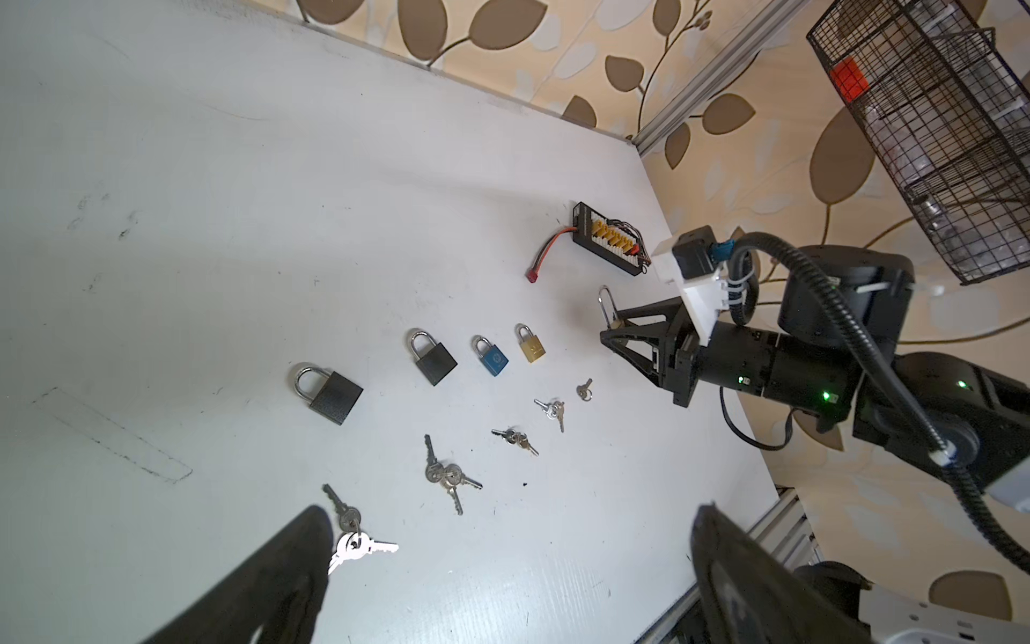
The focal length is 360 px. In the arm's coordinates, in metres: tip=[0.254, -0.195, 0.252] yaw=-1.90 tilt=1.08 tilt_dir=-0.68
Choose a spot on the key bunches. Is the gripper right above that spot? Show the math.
Key bunches: pixel (446, 474)
Where the gripper would land: (336, 533)
Error right in the image ≈ 0.081 m
Error up in the image ≈ 0.044 m
Image right, in the arm's axes = (cos(yaw), sin(yaw)) = (cos(-1.90), sin(-1.90)) = (-0.323, -0.946)
Image up, in the arm's axes = (-sin(yaw), cos(yaw)) = (0.946, -0.323)
Move = error right × image right + error up × image up = 0.081 × (-0.323, -0.946) + 0.044 × (0.946, -0.323) = (0.015, -0.091) m
New position = tip + move = (0.254, -0.195) + (0.015, -0.091) = (0.269, -0.286) m
Distance to move = √(0.015² + (-0.091)²) = 0.092 m
Lined up (within 0.02 m)? 0.092 ≥ 0.02, so no
